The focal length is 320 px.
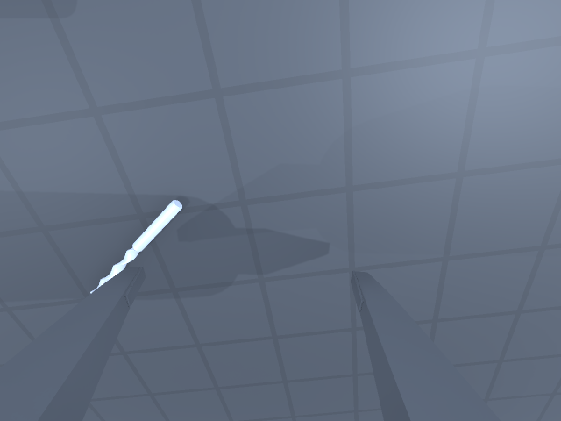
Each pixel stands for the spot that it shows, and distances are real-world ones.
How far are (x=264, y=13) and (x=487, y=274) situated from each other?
0.170m

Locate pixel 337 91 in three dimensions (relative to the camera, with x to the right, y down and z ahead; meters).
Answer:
(0.022, -0.046, 0.122)

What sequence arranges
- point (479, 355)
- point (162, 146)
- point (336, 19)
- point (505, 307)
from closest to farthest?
1. point (336, 19)
2. point (162, 146)
3. point (505, 307)
4. point (479, 355)

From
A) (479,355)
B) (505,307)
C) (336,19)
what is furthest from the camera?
(479,355)

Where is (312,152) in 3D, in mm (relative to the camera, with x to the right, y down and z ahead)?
(14, -25, 134)

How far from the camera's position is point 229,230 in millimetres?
155

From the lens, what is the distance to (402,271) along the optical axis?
17.1 cm

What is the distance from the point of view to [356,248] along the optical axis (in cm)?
16.2

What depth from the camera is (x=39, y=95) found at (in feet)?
0.396

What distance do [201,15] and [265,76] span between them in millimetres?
29

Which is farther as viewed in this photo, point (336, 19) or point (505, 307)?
point (505, 307)

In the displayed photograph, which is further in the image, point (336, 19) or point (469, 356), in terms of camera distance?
point (469, 356)

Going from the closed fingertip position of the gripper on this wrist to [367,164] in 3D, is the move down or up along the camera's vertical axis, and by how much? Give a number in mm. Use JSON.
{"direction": "up", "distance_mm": 49}

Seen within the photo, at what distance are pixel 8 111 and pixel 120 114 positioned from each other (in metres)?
0.043

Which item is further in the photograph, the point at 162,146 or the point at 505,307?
the point at 505,307

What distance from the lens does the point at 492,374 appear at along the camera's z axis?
0.222m

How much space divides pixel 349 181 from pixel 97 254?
0.429 ft

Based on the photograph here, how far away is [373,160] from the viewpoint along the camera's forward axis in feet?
0.449

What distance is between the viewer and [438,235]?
0.519 feet

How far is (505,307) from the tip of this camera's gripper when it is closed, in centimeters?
15.6

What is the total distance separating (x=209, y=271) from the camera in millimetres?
168

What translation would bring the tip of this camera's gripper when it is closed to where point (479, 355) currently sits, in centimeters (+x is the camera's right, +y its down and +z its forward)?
(14.7, 6.8, 6.8)

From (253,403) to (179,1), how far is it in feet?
0.830

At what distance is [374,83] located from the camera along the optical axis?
12.0 centimetres

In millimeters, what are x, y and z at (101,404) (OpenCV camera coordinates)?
(-133, 145, 235)

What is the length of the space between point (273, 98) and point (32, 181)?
112mm

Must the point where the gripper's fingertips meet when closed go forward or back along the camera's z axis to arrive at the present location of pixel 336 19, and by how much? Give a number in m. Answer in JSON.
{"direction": "back", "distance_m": 0.033}
